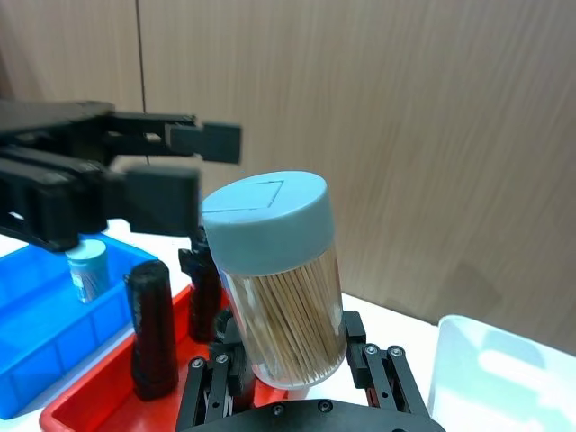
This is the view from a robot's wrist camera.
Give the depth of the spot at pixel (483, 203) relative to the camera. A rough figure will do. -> Measured from the camera, the spot at pixel (483, 203) is 47 cm away.
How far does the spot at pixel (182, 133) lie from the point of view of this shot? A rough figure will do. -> Along the camera's viewing axis, the spot at pixel (182, 133) is 17 cm out.
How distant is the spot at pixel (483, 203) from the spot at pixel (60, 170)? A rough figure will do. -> In the real scene, the spot at pixel (60, 170) and the spot at pixel (483, 203) are separated by 49 cm, point to point.
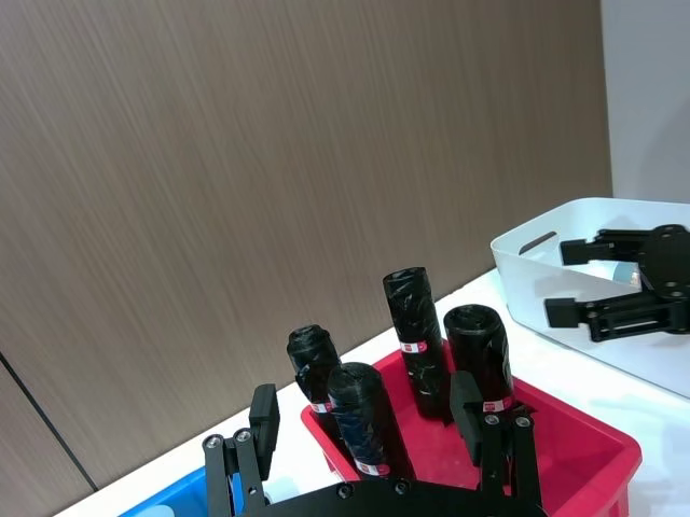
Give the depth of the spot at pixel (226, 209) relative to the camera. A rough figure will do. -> Measured from the camera, the spot at pixel (226, 209) is 53 cm away.
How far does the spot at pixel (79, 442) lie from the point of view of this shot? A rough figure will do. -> Along the camera's viewing axis, the spot at pixel (79, 442) is 50 cm out.
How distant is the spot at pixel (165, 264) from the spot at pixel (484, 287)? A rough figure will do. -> In the real scene, the spot at pixel (484, 287) and the spot at pixel (165, 264) are separated by 49 cm, point to point.
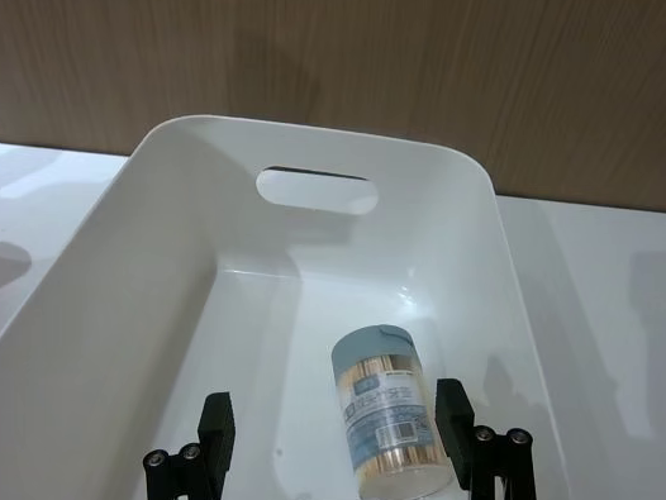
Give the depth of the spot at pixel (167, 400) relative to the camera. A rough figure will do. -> Measured from the camera, the spot at pixel (167, 400) is 29 cm away.
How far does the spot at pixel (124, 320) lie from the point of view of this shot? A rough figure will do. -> Along the camera's viewing axis, the spot at pixel (124, 320) is 26 cm out.
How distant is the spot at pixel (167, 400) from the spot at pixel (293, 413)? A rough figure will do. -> In the real scene, the spot at pixel (293, 413) and the spot at pixel (167, 400) are separated by 7 cm, point to point.
